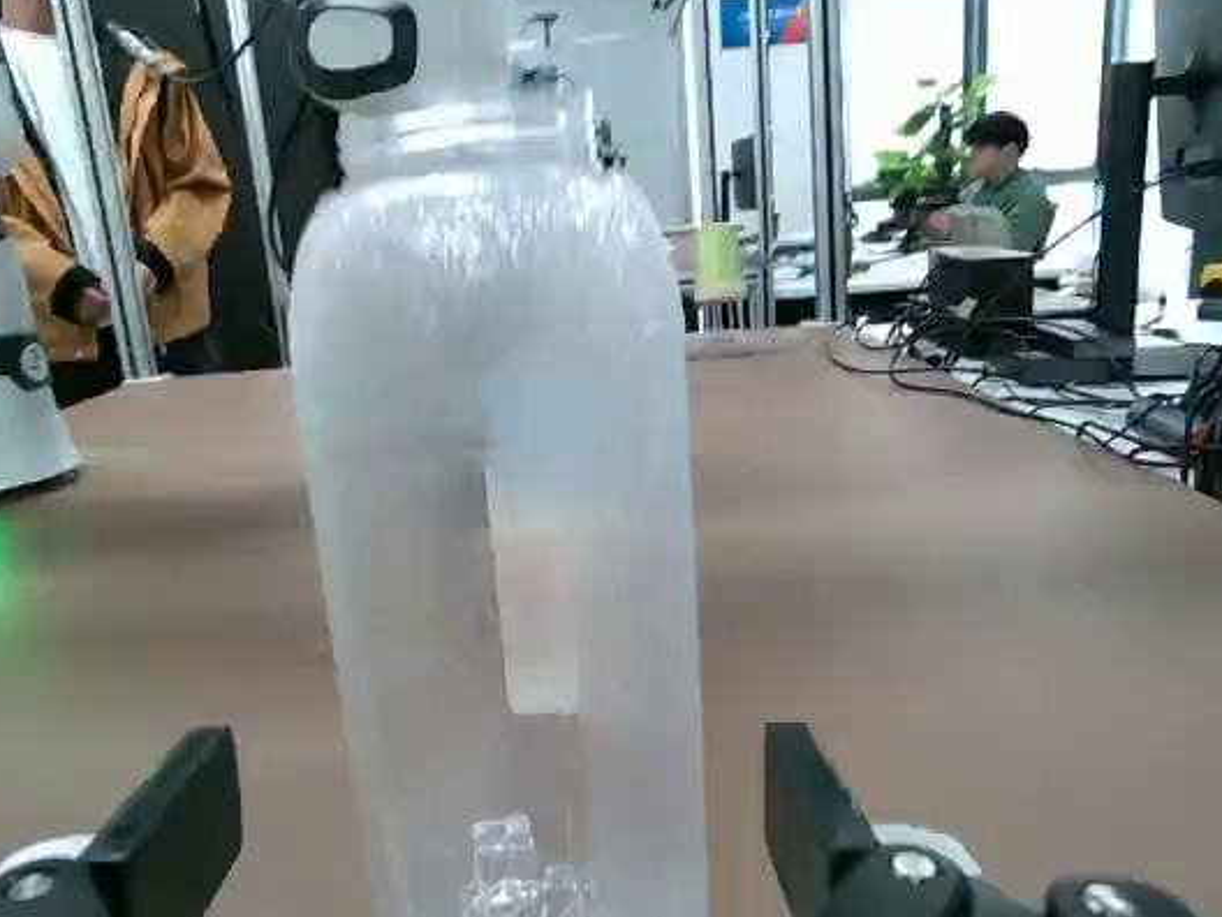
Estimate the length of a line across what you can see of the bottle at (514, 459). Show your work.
Physical span ~ 8.1 cm
Edges: (307, 469), (691, 451)
Span in the image = sqrt((691 - 307)**2 + (469 - 451)**2) = 384 px
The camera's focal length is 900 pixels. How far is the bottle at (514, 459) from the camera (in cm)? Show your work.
Distance = focal length * physical span / span in the image = 900 * 8.1 / 384 = 19.0 cm
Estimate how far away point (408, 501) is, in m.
0.18
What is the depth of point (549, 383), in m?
0.17
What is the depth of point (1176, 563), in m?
0.50
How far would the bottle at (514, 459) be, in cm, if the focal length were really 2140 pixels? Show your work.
Distance = focal length * physical span / span in the image = 2140 * 8.1 / 384 = 45.1 cm
